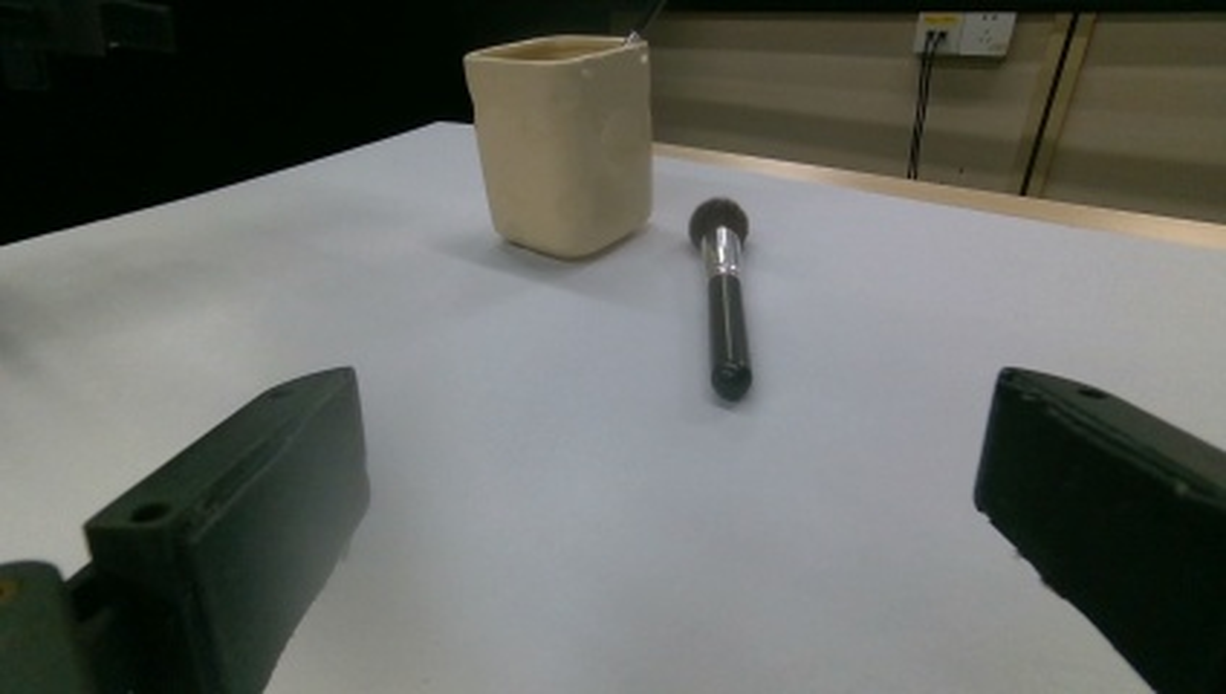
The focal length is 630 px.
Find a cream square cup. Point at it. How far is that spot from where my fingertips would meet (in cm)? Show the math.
Where the fingertips would meet: at (661, 382), depth ≈ 11.2 cm
Cream square cup: at (562, 140), depth ≈ 32.0 cm
Ahead = object depth − fingertip depth = 32.0 − 11.2 = 20.8 cm
Right of the fingertips ≈ -3.4 cm
Down from the fingertips ≈ -11.1 cm
Distance = √(ahead² + right² + down²) = √(20.8² + (-3.4)² + (-11.1)²) = 23.8 cm
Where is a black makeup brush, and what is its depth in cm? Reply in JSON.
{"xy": [724, 290], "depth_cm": 29.0}
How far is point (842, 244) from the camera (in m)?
0.36
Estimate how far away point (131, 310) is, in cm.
35.3
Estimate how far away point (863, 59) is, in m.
1.36
